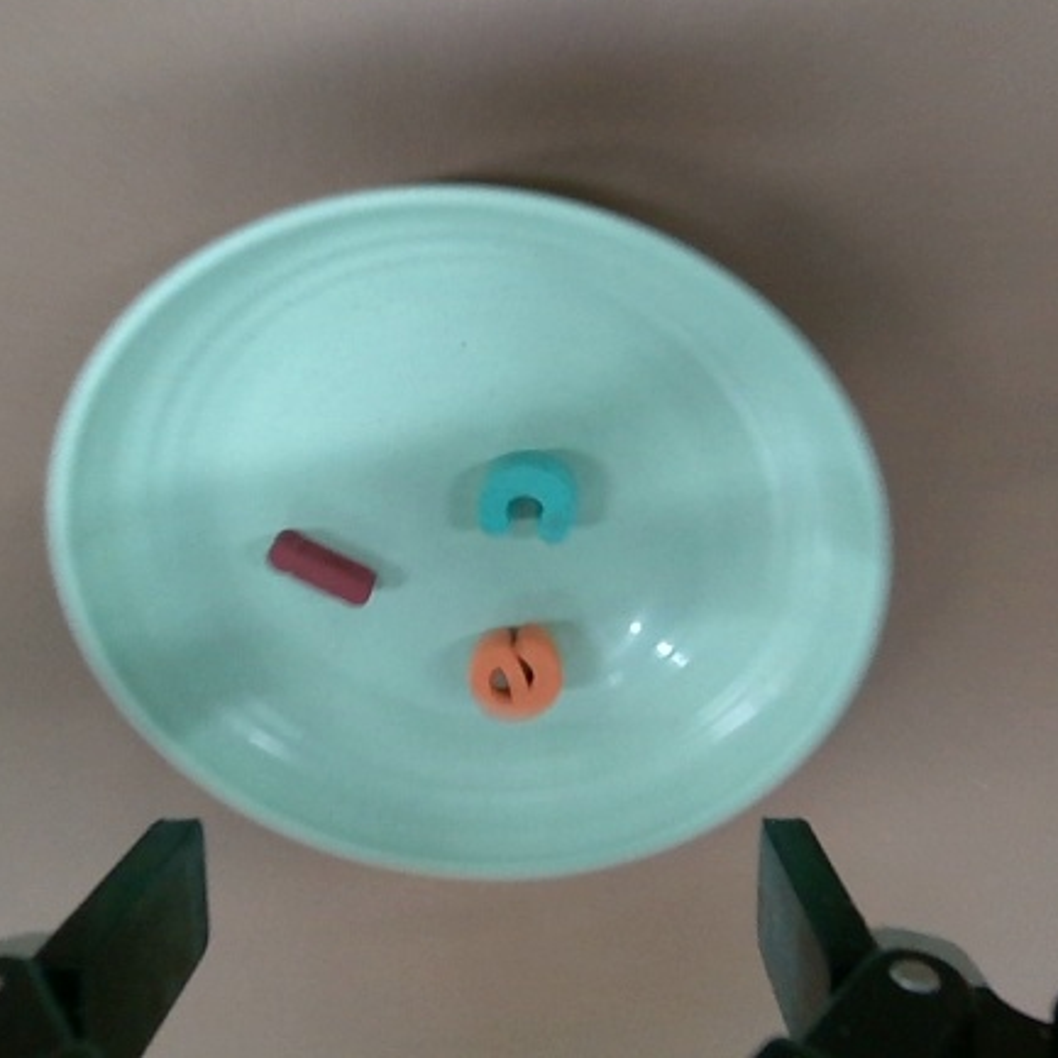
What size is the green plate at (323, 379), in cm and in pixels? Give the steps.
Actual size ~ 19.7 cm
Edges: (50, 531), (888, 531)
Apparent size = 888 - 50 = 838 px
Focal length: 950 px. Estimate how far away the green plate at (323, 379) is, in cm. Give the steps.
Distance from the camera = focal length * actual size / apparent size = 950 * 19.7 / 838 = 22.3 cm
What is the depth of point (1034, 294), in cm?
21.5
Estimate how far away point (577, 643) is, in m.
0.260
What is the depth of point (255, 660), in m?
0.263
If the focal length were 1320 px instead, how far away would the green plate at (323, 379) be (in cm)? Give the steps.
Distance from the camera = focal length * actual size / apparent size = 1320 * 19.7 / 838 = 31.0 cm
